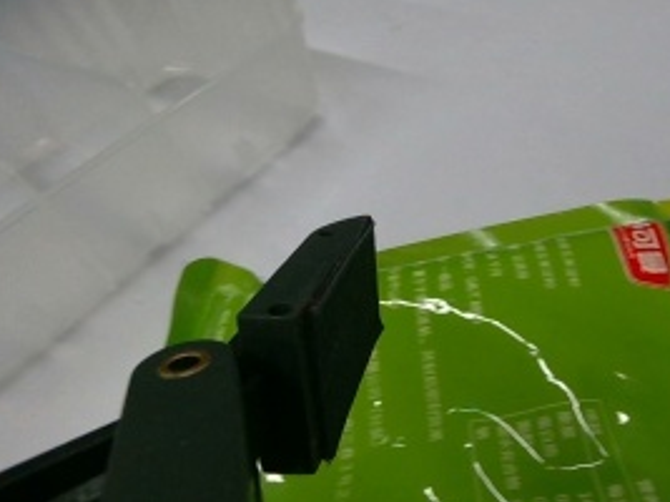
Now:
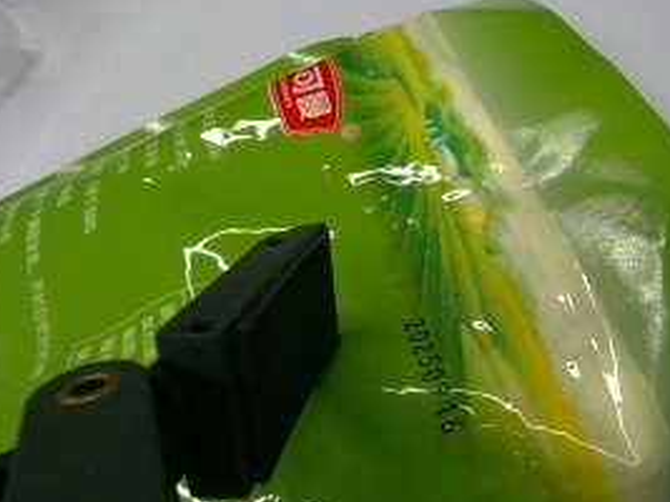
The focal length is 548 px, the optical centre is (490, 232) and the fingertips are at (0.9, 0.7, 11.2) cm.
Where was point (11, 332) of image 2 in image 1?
[400, 392]
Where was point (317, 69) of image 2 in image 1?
[652, 230]
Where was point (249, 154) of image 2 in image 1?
[603, 290]
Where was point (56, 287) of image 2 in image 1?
[446, 362]
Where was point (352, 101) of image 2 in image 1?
out of view
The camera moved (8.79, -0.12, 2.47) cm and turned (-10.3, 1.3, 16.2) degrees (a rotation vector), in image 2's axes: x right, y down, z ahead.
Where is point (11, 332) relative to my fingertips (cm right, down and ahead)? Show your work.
In image 1: (400, 392)
Lens distortion: small
Without the rotation = (400, 392) rotated by (10.3, -1.3, -16.2) degrees = (424, 310)
Disparity in x = 424 - 11 = 413 px
Pixels from centre = 424 - 490 = -66 px
Depth = (focal length × move right - pixels from centre × move ahead) / disparity = (548 × 8.79 - (-66) × 2.47) / 413 = (4816.92 - (-163.02)) / 413 = 4979.94 / 413 = 12.1 cm
Right of the camera = (x - centre x) × depth / focal length = (11 - 490) × 12.1 / 548 = -10.6 cm
Down from the camera = (y - centre y) × depth / focal length = (332 - 232) × 12.1 / 548 = 2.2 cm
From the fingertips = (right, down, depth) - fingertips = (-10.6, 2.2, 12.1) - (0.9, 0.7, 11.2) = (-11.5, 1.5, 0.9) cm
Between the fingers? no
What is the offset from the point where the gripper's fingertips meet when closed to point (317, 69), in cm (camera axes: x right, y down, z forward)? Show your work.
In image 1: (652, 230)
Lens distortion: small
Without the rotation = (652, 230) rotated by (10.3, -1.3, -16.2) degrees = (621, 87)
Disparity in x = 621 - 317 = 304 px
Pixels from centre = 621 - 490 = 131 px
Depth = (focal length × move right - pixels from centre × move ahead) / disparity = (548 × 8.79 - 131 × 2.47) / 304 = (4816.92 - 323.57) / 304 = 4493.35 / 304 = 14.8 cm
Right of the camera = (x - centre x) × depth / focal length = (317 - 490) × 14.8 / 548 = -4.7 cm
Down from the camera = (y - centre y) × depth / focal length = (69 - 232) × 14.8 / 548 = -4.4 cm
From the fingertips = (right, down, depth) - fingertips = (-4.7, -4.4, 14.8) - (0.9, 0.7, 11.2) = (-5.6, -5.1, 3.6) cm
Between the fingers? no
